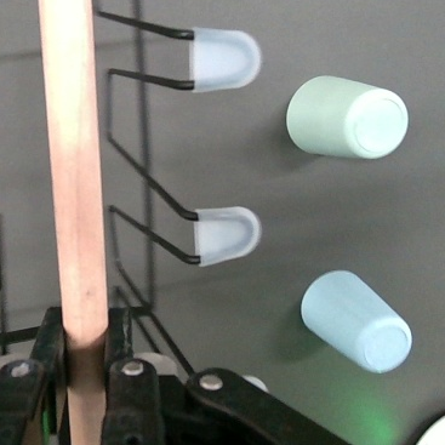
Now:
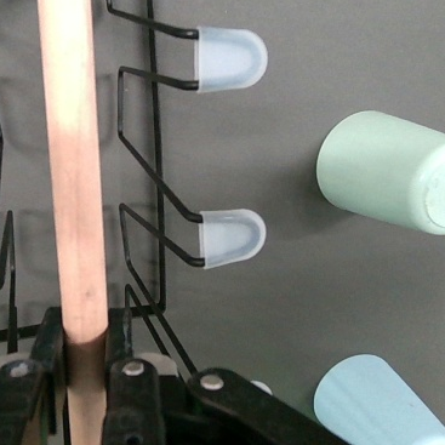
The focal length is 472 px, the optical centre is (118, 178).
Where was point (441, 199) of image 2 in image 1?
[368, 131]
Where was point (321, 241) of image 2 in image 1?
[296, 179]
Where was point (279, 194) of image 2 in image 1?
[259, 143]
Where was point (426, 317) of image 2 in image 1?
[387, 238]
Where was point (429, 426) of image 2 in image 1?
[382, 310]
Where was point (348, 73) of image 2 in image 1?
[305, 48]
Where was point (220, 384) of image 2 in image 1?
on the gripper
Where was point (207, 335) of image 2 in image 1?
hidden
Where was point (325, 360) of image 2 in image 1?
[307, 275]
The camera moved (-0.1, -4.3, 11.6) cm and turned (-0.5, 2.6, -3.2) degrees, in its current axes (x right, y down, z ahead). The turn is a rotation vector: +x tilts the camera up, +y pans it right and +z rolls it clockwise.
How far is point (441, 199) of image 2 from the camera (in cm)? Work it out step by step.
Match in image 1: (368, 131)
Lens distortion: small
With the camera's turn undone = (368, 131) rotated by (0.5, -2.6, 3.2) degrees = (344, 141)
Disparity in x = 344 - 441 = -97 px
Pixels from centre = 344 - 118 = 226 px
Depth = (focal length × move right - pixels from centre × move ahead) / disparity = (472 × (-0.1) - 226 × 11.6) / (-97) = (-47.2 - 2621.6) / (-97) = -2668.8 / (-97) = 27.5 cm
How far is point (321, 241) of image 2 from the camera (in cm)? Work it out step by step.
Match in image 1: (296, 179)
Lens distortion: small
With the camera's turn undone = (296, 179) rotated by (0.5, -2.6, 3.2) degrees = (272, 184)
Disparity in y = 184 - 241 = -57 px
Pixels from centre = 184 - 178 = 6 px
Depth = (focal length × move down - pixels from centre × move ahead) / disparity = (472 × (-4.3) - 6 × 11.6) / (-57) = (-2029.6 - 69.6) / (-57) = -2099.2 / (-57) = 36.8 cm
